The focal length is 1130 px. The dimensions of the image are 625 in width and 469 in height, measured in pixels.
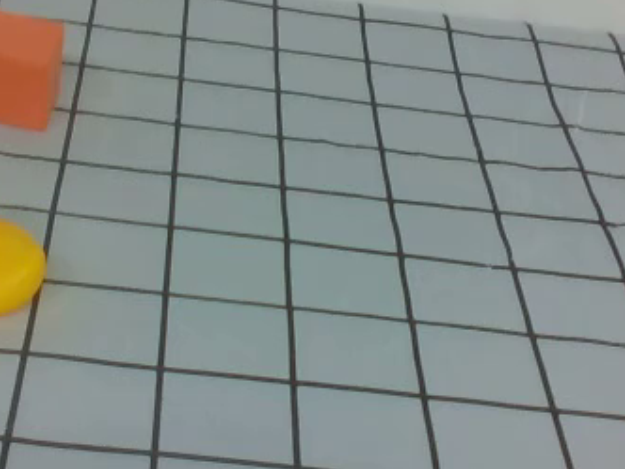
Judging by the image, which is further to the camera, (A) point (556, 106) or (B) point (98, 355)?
(A) point (556, 106)

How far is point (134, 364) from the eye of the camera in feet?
1.268

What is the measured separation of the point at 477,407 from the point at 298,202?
0.397 feet

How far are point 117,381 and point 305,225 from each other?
0.395ft

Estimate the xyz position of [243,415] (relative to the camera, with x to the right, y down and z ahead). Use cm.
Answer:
(-2.3, 6.1, 38.0)

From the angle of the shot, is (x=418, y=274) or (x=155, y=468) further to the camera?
(x=418, y=274)

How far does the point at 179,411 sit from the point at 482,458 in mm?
104

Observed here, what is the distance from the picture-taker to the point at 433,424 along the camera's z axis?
0.396 metres

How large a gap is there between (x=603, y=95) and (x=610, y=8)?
0.071 meters

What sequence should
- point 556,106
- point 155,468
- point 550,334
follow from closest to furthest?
point 155,468, point 550,334, point 556,106

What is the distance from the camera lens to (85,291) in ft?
1.343

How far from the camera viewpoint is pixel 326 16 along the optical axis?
1.991 feet

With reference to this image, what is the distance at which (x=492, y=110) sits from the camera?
568 mm

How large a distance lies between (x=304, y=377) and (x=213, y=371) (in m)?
0.032

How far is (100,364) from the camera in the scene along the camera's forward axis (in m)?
0.383

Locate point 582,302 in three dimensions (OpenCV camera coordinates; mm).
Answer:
(107, 27, 466)

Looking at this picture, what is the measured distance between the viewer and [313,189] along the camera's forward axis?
1.598 ft

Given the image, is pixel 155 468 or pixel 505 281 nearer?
pixel 155 468

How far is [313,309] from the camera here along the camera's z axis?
42.8cm

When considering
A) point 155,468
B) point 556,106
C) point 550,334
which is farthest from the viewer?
point 556,106

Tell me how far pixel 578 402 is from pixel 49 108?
0.797ft

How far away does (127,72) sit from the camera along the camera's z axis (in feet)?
1.731

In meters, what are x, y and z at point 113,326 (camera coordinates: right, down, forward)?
(-0.070, 0.033, 0.399)
